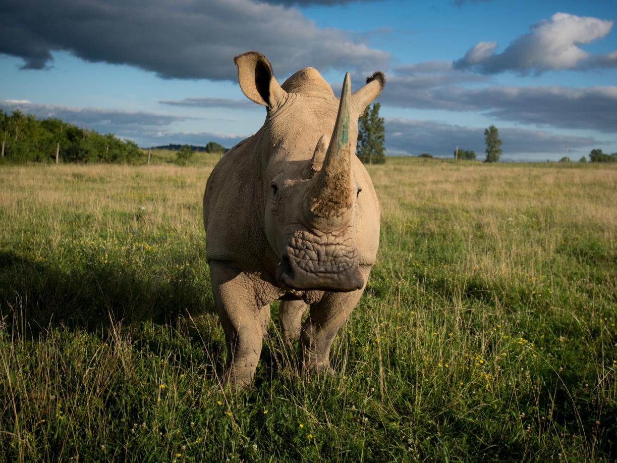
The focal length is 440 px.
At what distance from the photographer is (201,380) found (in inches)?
138

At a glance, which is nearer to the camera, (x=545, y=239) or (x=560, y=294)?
(x=560, y=294)

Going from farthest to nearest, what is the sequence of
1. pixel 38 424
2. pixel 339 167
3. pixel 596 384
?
pixel 596 384 → pixel 38 424 → pixel 339 167

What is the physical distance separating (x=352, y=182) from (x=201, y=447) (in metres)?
1.92

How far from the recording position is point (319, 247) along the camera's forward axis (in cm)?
228

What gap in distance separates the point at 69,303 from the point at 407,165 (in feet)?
130

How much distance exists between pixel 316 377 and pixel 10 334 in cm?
304

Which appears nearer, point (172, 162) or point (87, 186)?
point (87, 186)

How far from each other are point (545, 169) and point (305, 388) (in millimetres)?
41559

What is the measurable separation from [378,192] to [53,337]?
47.8 feet

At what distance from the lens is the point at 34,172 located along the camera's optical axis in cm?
2077

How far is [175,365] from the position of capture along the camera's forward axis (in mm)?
3833

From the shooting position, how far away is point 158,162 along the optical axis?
3525 centimetres

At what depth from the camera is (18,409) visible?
3.08m

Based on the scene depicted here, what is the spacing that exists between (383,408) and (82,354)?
245 centimetres

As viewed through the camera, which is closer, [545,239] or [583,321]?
[583,321]

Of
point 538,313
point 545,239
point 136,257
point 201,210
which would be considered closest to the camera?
point 538,313

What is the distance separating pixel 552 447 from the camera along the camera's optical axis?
9.45ft

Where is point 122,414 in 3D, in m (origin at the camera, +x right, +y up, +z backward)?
(-1.26, -1.24, -3.06)

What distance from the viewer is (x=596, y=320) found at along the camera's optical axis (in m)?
4.94

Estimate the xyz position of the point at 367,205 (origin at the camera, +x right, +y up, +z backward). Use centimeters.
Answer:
(43, 19, -323)

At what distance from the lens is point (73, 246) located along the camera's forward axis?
7359 millimetres

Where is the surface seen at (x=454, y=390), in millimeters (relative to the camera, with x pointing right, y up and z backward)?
(1135, -1231, -3371)
